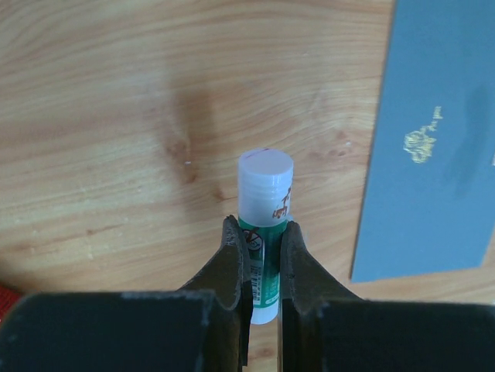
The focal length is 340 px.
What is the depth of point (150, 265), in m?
0.207
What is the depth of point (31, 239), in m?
0.186
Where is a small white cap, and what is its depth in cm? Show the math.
Location: (264, 163)
Edge pixels: (265, 148), (265, 226)
Span in pixels = 226 - 148 = 78 px
True span ~ 2.8 cm
Distance from the camera = focal length * true span / span in pixels = 340 * 2.8 / 78 = 12.2 cm
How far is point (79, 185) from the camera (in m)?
0.178
